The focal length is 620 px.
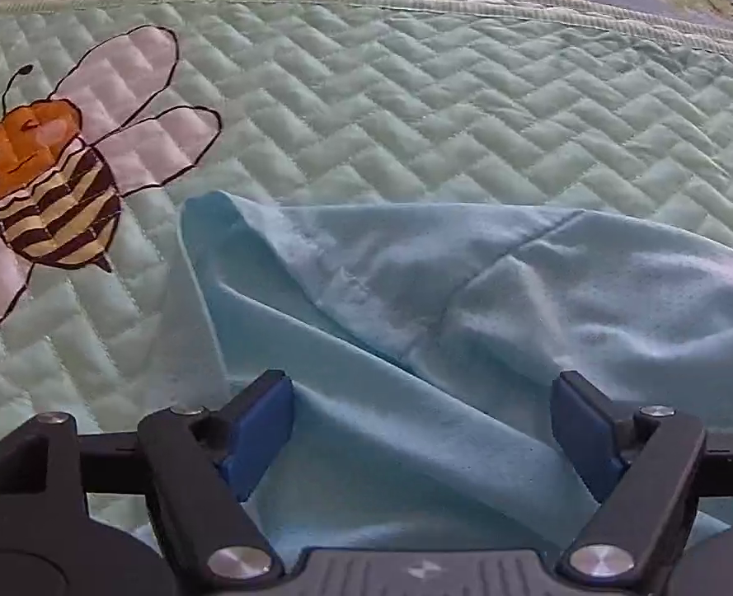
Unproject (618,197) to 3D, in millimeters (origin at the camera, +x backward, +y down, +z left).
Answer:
(-214, -37, -94)

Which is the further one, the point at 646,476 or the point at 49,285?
the point at 49,285

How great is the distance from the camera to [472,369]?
17.2cm

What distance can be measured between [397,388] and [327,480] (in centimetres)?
3.1

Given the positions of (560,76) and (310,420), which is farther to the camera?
(560,76)

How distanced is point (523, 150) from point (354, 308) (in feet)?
0.323

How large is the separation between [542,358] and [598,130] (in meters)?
0.121

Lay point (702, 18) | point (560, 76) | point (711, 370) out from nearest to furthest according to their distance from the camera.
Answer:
point (711, 370) → point (560, 76) → point (702, 18)

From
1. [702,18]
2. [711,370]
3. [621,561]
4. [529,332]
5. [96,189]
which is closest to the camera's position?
[621,561]

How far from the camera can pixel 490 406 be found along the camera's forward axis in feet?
0.539

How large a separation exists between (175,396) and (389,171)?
11.0 cm

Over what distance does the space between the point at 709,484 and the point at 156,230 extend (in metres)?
0.180

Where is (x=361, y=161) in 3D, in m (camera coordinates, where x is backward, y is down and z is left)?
(-0.223, -0.050, 0.002)

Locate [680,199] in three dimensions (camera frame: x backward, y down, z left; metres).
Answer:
(-0.215, -0.036, -0.121)

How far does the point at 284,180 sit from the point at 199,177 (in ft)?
0.105

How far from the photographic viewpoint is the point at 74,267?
193 millimetres

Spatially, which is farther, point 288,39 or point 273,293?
point 288,39

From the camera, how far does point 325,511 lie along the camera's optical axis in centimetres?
14.9

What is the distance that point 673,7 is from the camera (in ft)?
1.047

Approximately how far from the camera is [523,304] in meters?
0.176

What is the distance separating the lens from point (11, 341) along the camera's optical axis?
6.89 inches

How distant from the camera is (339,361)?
0.168 meters

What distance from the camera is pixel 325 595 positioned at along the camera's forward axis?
0.059 m
